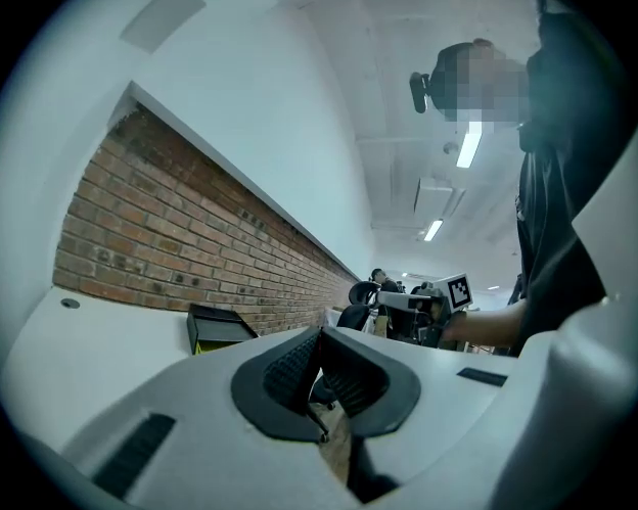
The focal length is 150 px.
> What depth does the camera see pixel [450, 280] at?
24.3 cm
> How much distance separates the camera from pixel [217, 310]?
57.2 cm
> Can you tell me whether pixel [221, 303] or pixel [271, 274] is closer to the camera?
pixel [221, 303]
